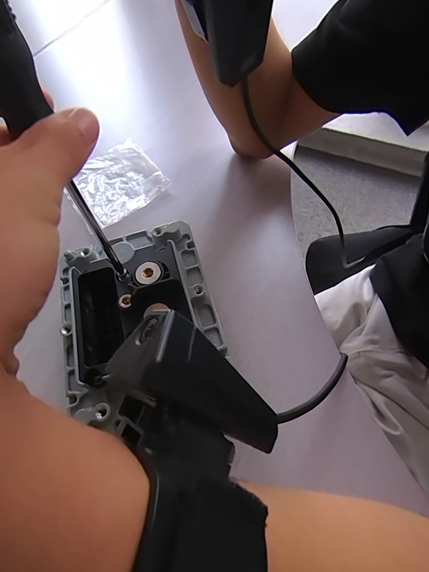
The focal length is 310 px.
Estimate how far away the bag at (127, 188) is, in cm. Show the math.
Opposite edges: (86, 204), (155, 164)
Actual size ≈ 9.2 cm
Apparent size = √((155 - 86)² + (204 - 164)²) = 80 px
Distance = focal length · actual size / apparent size = 310 · 9.2 / 80 = 35.6 cm
